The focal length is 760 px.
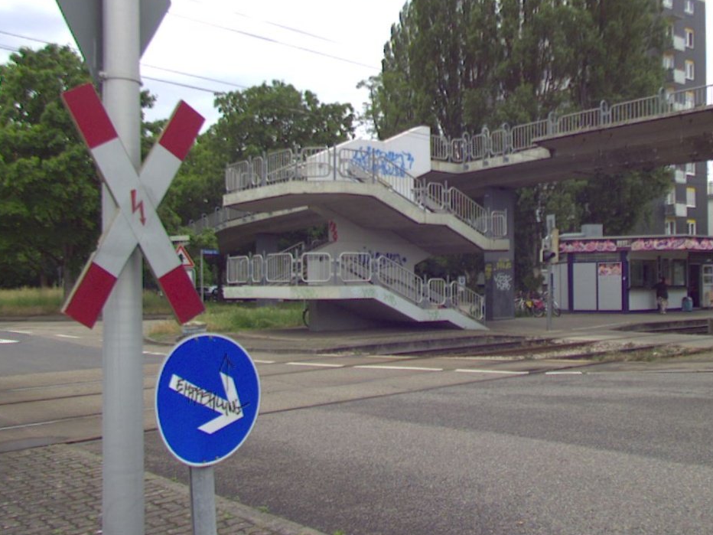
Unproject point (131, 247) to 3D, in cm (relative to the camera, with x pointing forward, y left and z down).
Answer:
(4042, 1151, -98)

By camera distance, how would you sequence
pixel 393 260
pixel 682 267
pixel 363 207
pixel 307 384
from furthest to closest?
1. pixel 682 267
2. pixel 393 260
3. pixel 363 207
4. pixel 307 384

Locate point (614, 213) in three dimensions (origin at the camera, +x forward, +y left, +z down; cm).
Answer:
(5660, -1961, -399)

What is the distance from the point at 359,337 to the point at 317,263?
5731 millimetres

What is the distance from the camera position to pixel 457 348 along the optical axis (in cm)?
1611

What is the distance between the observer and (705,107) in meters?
19.8

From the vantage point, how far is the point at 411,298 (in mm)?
22570

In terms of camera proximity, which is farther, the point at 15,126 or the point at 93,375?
the point at 15,126

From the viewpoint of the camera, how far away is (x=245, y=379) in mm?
11186

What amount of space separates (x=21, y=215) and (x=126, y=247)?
5.03 metres

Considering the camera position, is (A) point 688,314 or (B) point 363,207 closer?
(B) point 363,207

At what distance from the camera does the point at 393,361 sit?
13.7m

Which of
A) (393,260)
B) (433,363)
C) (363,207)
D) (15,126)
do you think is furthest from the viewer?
(15,126)

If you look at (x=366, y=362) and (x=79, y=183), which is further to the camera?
(x=79, y=183)

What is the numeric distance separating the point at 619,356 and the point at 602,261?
18.4 metres

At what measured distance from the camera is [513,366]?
1255 centimetres

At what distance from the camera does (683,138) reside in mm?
22260

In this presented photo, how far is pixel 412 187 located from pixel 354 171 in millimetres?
2506

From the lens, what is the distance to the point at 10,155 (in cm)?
3741

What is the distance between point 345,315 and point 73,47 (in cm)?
2073

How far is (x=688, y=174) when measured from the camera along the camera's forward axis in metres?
69.2

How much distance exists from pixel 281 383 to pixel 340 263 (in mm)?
13693

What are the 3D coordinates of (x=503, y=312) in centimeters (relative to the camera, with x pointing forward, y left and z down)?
(2907, -572, 169)
